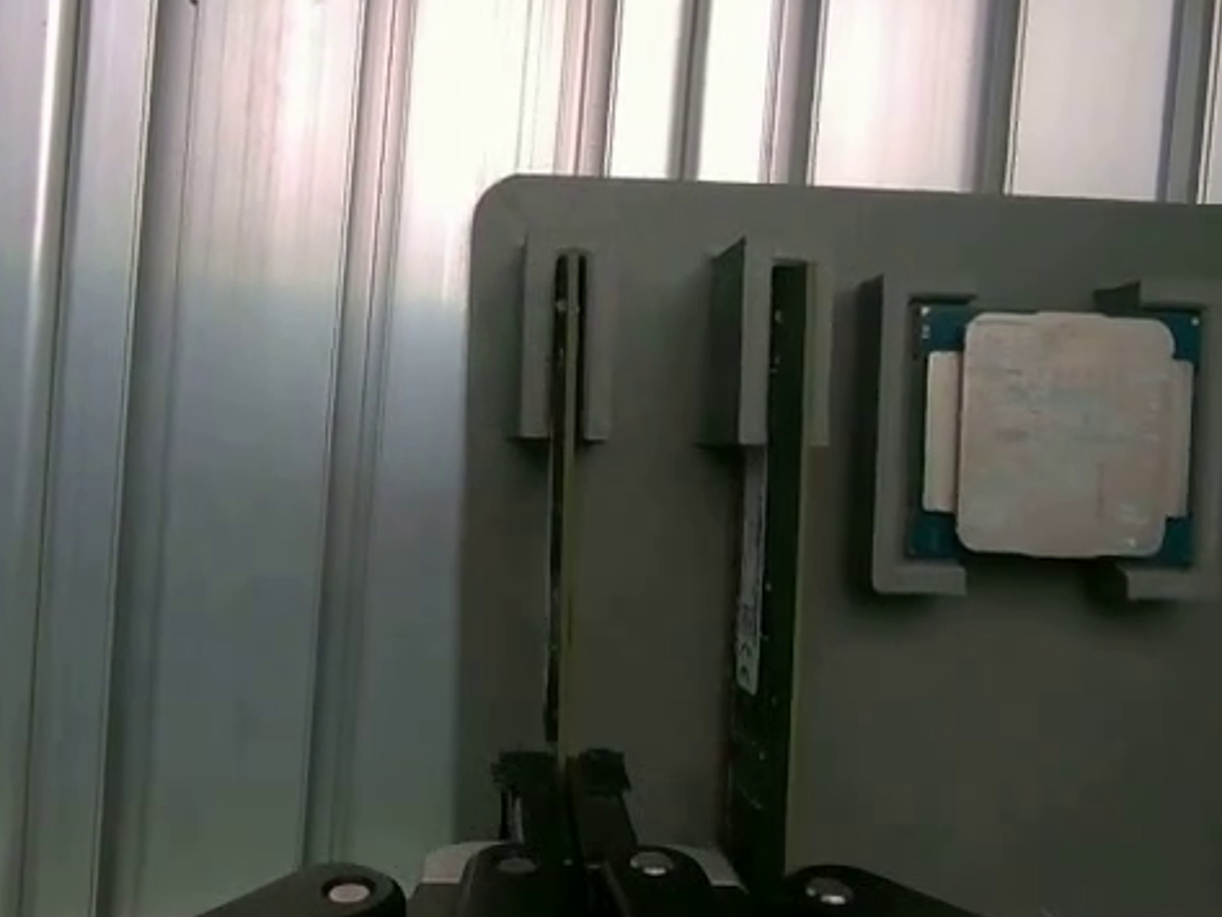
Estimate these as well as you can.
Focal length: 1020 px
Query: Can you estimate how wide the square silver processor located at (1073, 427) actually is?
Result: About 4.1 centimeters across.
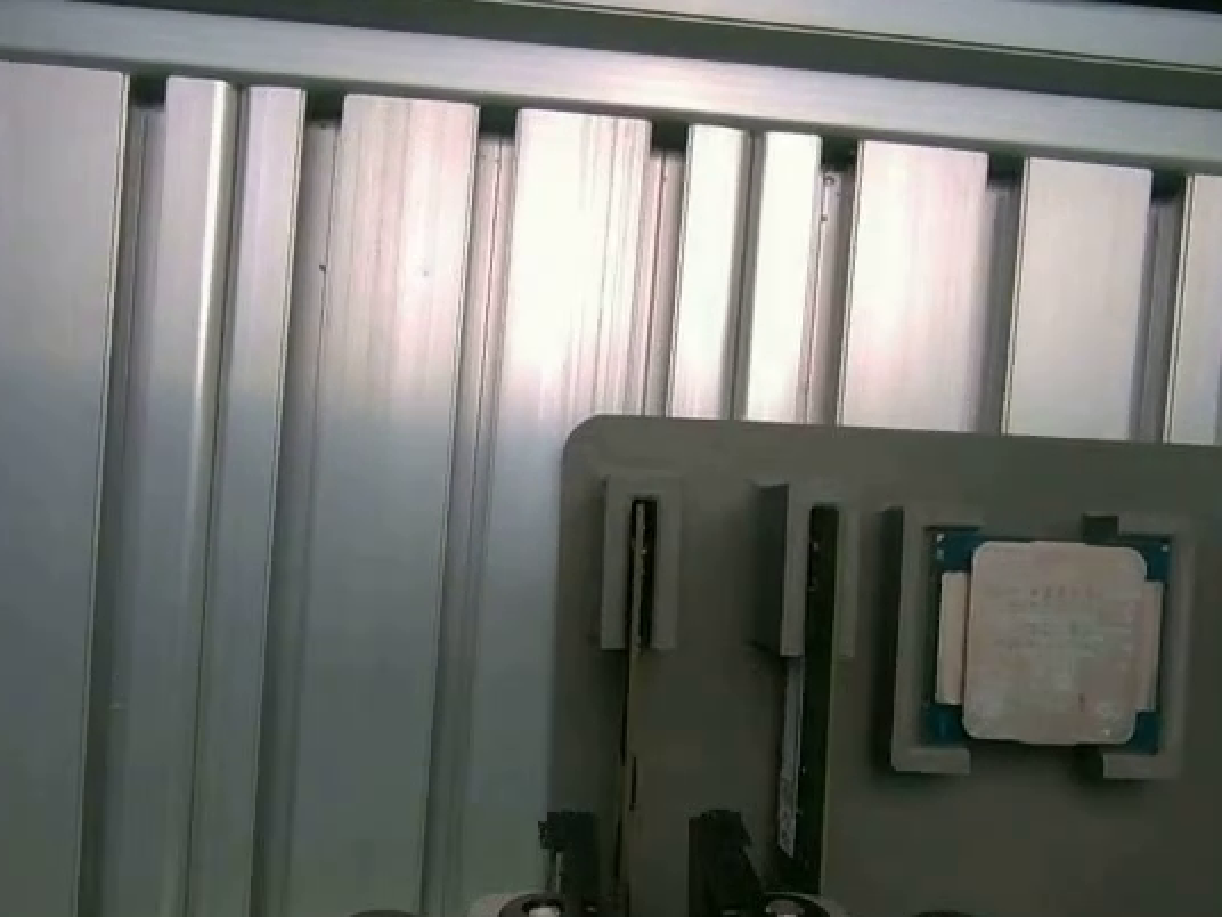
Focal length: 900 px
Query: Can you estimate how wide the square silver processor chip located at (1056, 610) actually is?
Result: About 3.8 centimeters across.
